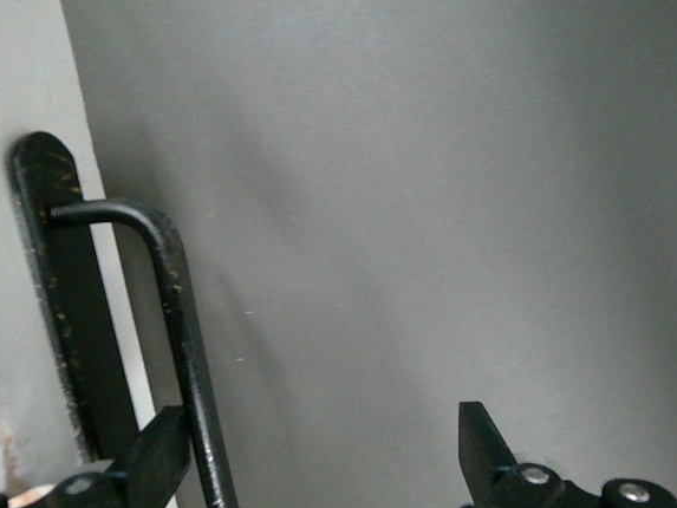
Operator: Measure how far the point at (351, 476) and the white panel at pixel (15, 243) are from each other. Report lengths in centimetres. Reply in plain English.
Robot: ~26.3 centimeters
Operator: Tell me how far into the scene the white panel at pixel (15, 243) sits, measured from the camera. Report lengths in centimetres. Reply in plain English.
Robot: It's roughly 12.5 centimeters from the lens.
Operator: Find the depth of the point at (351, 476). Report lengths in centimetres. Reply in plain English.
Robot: Looks like 31.4 centimeters.
